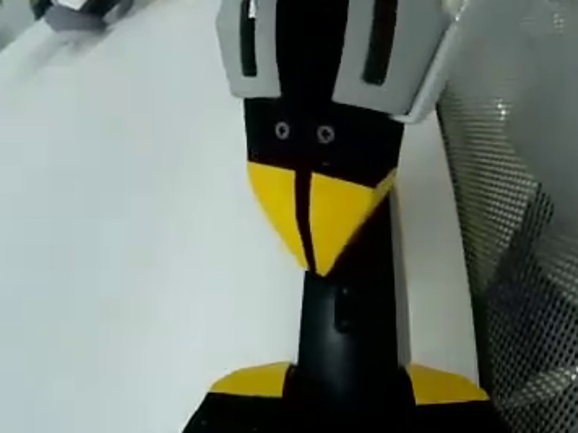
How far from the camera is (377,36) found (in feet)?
0.258

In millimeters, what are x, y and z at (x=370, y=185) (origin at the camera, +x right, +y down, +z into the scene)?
(24, -9, 100)

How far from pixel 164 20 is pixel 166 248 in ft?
1.245

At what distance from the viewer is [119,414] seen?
12.6 centimetres

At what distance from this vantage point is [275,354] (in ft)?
0.444

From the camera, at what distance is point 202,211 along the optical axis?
0.186 meters

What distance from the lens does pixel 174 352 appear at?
14.1 cm

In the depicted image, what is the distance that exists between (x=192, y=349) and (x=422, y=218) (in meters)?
0.126

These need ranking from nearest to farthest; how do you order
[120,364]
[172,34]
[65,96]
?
[120,364], [65,96], [172,34]

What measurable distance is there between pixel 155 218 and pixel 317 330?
0.117 m

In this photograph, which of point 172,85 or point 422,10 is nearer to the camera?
point 422,10

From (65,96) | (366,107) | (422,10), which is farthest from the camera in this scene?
(65,96)

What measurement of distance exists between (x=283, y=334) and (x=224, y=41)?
11.6 cm

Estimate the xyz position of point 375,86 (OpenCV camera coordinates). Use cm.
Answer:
(2.2, -3.4, 8.4)

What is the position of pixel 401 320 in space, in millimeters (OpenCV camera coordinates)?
(43, 41, 125)

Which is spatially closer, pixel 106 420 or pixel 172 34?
pixel 106 420

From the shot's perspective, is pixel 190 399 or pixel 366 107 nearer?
pixel 366 107

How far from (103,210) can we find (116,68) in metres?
0.218

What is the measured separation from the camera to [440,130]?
0.661 feet

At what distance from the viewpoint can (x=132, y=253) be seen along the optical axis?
17.6 cm

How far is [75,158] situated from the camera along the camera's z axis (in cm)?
24.0

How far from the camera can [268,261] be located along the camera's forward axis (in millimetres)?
162

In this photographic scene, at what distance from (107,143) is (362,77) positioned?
0.749 ft
